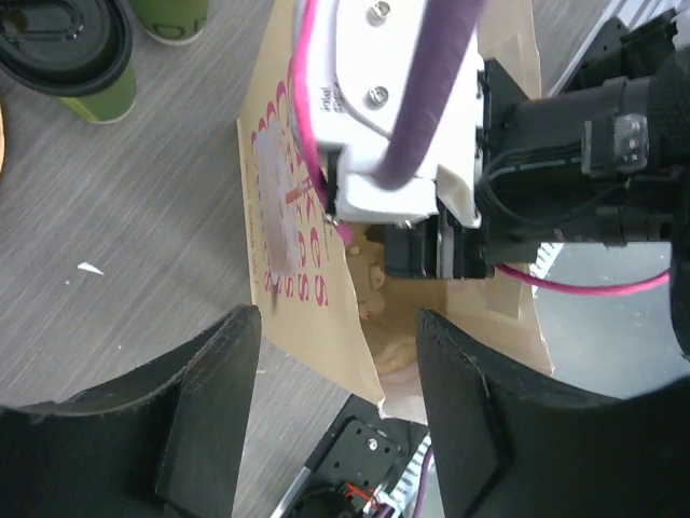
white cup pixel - not in this picture
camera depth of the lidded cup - 26.9 centimeters
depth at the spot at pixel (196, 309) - 40.7 centimeters
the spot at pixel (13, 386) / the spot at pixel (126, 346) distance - 9.4 centimeters
